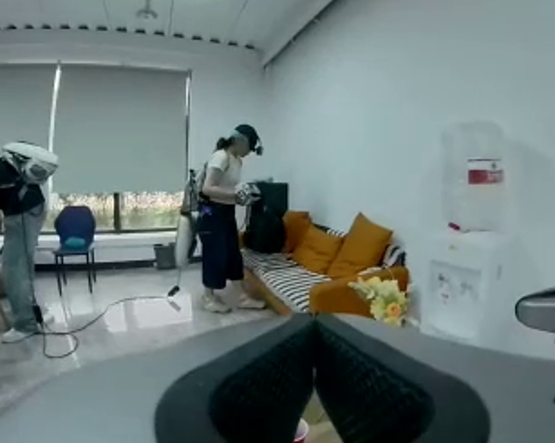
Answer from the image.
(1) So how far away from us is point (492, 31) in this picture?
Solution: ~0.89 m
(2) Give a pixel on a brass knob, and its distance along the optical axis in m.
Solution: I can't find the brass knob in this picture.
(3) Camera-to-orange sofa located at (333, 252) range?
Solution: ~2.07 m
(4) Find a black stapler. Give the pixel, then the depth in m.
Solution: I can't see the black stapler here.
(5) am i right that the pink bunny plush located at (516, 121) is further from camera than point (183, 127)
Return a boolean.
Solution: No pink bunny plush in view, so I can't say.
